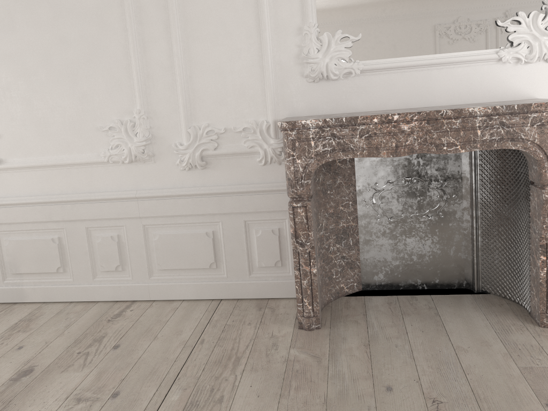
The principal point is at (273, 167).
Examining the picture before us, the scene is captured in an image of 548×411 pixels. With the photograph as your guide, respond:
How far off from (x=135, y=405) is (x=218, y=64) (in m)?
2.01

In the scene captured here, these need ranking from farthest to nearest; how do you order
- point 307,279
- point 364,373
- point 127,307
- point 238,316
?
1. point 127,307
2. point 238,316
3. point 307,279
4. point 364,373

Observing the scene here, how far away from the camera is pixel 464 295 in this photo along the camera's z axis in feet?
10.2

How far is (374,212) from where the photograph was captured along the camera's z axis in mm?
3211

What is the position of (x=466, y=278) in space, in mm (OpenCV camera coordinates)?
(1296, 747, 3187)

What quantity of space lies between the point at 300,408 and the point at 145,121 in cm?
203

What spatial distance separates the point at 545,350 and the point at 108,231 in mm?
2786

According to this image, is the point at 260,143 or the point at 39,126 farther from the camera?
the point at 39,126

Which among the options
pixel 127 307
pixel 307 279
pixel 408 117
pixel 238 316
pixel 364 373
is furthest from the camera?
pixel 127 307

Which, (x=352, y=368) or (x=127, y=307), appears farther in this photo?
(x=127, y=307)

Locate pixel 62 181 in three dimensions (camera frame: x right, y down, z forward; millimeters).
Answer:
(-1509, 96, 3380)

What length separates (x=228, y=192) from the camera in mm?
3178

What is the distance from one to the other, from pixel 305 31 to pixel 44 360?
2.48 metres

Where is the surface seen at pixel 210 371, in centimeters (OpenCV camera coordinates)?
(-33, 106, 246)

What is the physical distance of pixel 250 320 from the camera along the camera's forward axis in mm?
2990

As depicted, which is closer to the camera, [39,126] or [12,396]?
[12,396]

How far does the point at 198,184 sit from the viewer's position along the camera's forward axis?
3.24m

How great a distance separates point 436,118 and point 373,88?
22.9 inches

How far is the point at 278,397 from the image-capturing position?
2.20 metres

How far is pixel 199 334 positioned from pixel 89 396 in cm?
71

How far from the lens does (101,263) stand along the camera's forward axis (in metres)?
3.42

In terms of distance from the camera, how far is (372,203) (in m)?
3.20

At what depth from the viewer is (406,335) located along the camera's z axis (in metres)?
2.65
